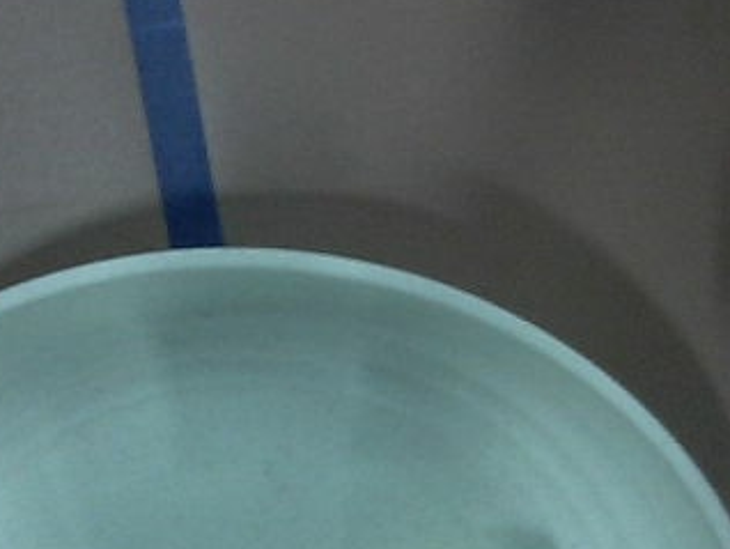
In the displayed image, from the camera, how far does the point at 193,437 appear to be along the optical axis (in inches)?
7.89

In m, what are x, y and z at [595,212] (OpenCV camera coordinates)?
(0.043, -0.012, 0.199)

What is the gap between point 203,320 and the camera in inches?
7.40

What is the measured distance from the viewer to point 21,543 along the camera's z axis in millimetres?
203

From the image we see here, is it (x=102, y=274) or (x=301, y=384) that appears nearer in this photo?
(x=102, y=274)

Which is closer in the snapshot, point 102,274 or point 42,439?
point 102,274

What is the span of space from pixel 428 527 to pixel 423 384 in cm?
3.1

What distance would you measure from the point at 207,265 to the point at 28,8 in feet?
0.187

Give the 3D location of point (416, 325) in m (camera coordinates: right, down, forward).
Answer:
(0.009, 0.009, 0.186)

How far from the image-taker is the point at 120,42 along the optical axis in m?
0.187

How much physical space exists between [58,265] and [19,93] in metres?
0.032

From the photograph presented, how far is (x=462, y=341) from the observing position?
186 mm

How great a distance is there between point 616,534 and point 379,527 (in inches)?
1.80

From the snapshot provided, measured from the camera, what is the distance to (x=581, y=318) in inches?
8.02

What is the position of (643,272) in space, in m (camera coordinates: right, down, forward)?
(0.053, 0.000, 0.202)

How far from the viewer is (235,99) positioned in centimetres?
19.1

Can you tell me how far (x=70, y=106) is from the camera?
18.9 cm

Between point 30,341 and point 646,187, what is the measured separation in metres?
0.115

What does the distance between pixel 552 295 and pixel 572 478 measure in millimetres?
35

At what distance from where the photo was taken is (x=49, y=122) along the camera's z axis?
0.622 feet

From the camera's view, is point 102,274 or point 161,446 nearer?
point 102,274
